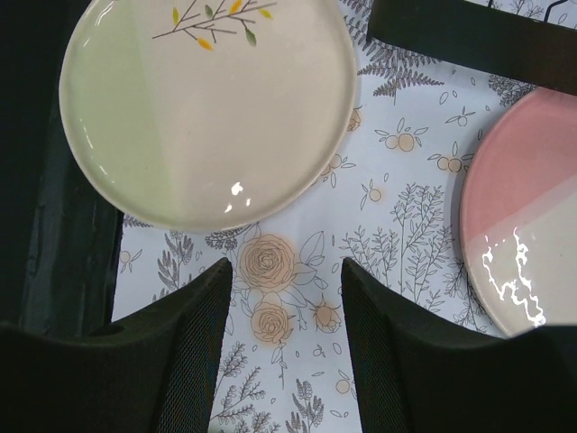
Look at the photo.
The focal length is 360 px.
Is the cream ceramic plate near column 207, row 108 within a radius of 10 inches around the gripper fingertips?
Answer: yes
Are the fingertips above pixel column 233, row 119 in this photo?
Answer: no
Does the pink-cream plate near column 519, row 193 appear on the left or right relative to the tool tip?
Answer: right
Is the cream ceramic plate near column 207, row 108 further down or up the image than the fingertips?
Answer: up
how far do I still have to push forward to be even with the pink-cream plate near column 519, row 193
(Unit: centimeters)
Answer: 8.2
